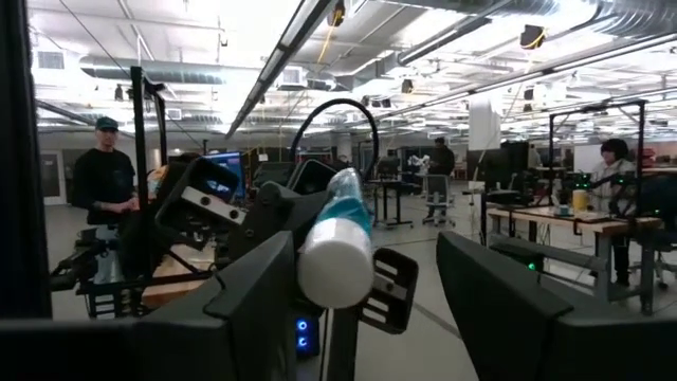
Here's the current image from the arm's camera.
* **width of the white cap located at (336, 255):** 0.8in
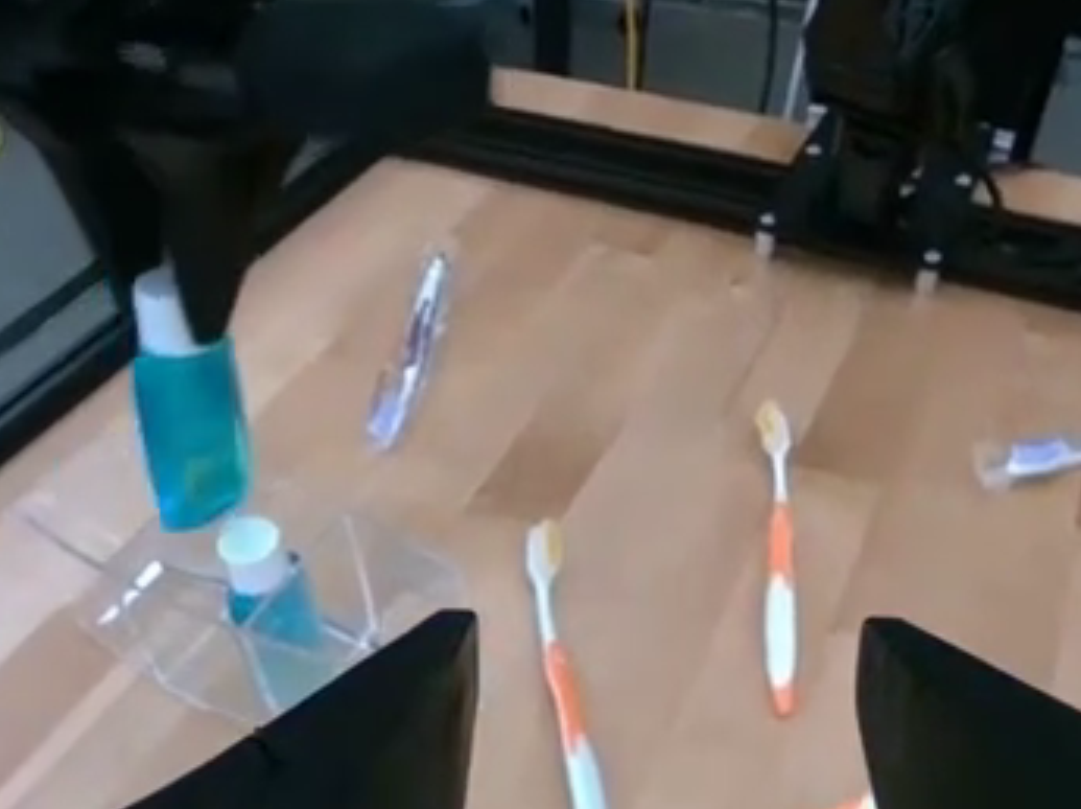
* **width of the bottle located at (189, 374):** 1.3in
